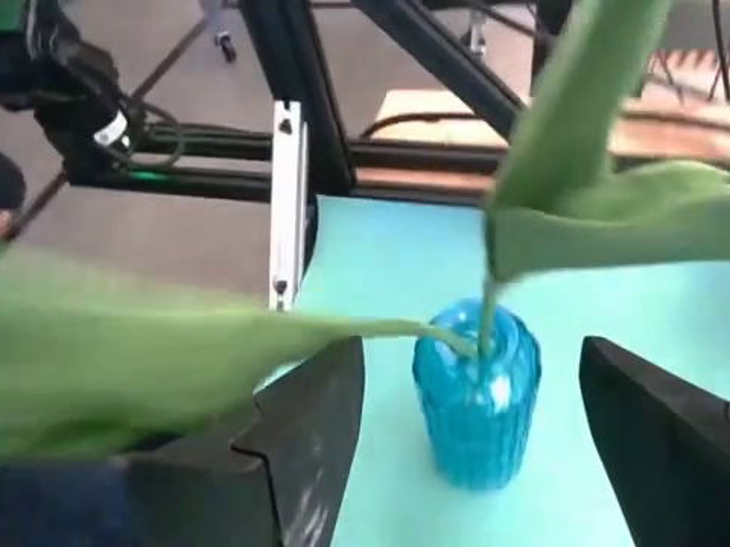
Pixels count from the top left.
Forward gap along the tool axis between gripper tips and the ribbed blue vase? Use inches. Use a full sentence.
In the pointing direction, the distance still to close between the jaws and the ribbed blue vase is 2.6 inches.
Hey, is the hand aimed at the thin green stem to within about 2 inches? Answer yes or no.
Yes
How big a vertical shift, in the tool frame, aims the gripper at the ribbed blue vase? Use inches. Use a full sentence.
In the wrist camera image, the vertical offset of the ribbed blue vase from the gripper's pointing line is 2.3 inches down.
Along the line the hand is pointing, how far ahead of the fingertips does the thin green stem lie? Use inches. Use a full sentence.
Along the gripper's pointing direction, the thin green stem lies ahead of the fingertips by 2.6 inches.
